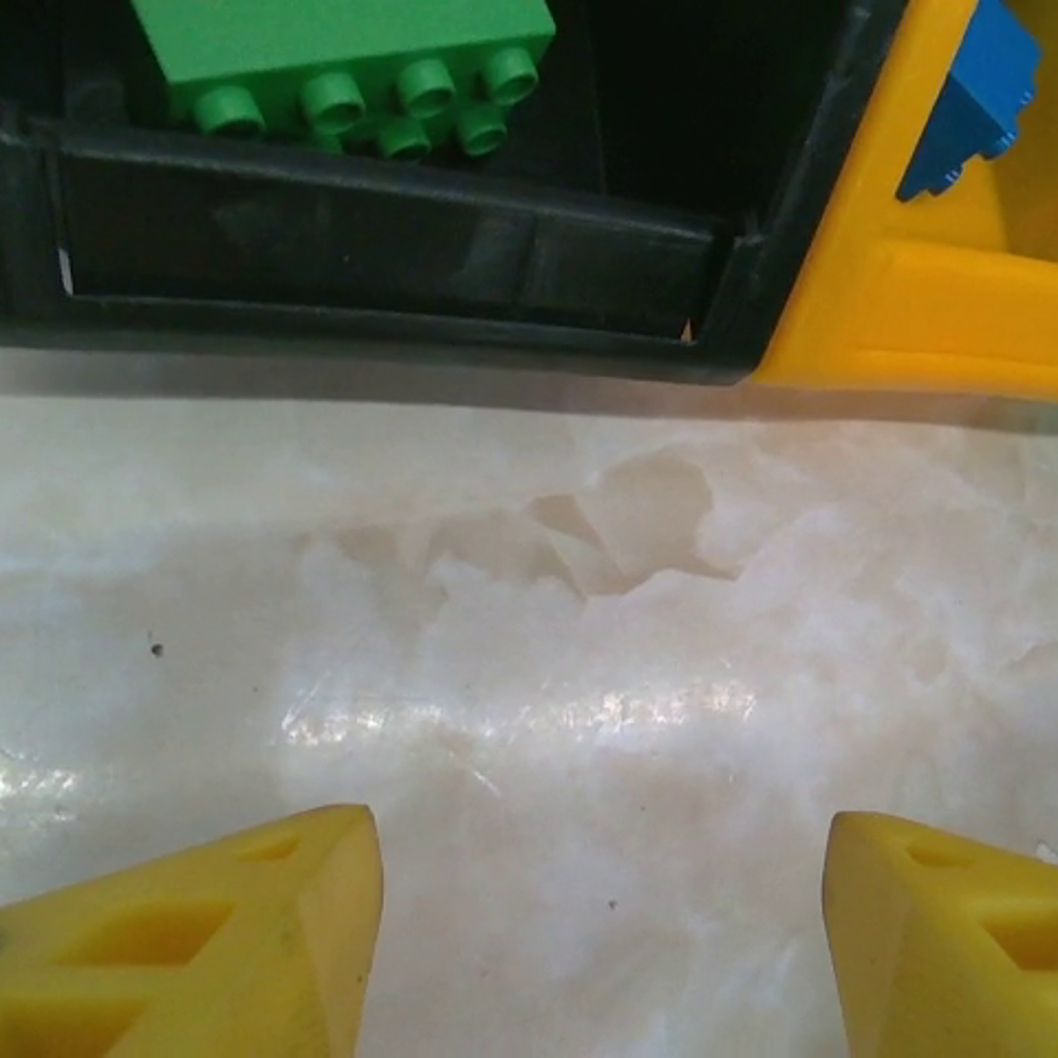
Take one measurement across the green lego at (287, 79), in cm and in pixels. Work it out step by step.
True size ≈ 6.2 cm
Edges: (142, 79), (536, 79)
Apparent size = 536 − 142 = 394 px
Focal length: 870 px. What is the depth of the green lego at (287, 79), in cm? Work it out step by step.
Distance from the camera = focal length × true size ÷ apparent size = 870 × 6.2 ÷ 394 = 13.7 cm
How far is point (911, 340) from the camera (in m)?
0.16
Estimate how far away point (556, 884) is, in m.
0.15
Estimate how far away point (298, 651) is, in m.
0.14
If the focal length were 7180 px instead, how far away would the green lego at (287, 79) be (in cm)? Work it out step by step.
Distance from the camera = focal length × true size ÷ apparent size = 7180 × 6.2 ÷ 394 = 113.0 cm
